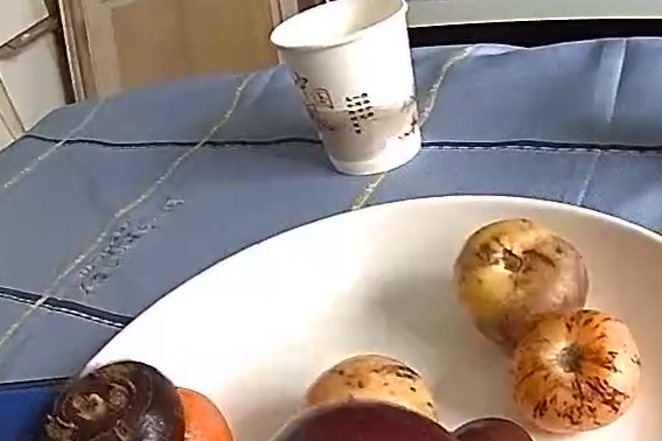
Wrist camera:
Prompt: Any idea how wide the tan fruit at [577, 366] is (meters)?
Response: Close to 0.039 meters.

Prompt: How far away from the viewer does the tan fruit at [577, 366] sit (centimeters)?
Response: About 20.4 centimeters from the camera.

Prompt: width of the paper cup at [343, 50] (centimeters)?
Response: About 5.9 centimeters, judging by the image.

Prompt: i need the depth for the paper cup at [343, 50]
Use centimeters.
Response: I'd say 33.6 centimeters.

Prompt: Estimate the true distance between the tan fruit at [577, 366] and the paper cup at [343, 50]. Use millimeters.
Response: About 207 millimeters apart.

